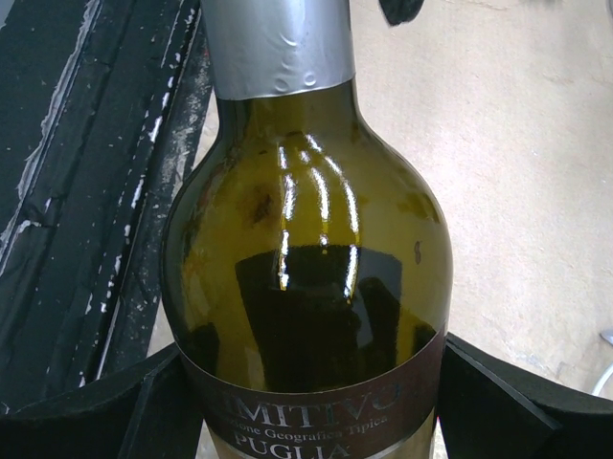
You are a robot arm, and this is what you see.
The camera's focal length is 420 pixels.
lens-to-spot at pixel (164, 167) distance (centimetres) ... 27.3
lens-to-spot at pixel (537, 37) distance (centimetres) ... 33.6
lens-to-spot at pixel (567, 23) distance (centimetres) ... 34.4
lens-to-spot at pixel (51, 355) distance (centimetres) ... 23.0
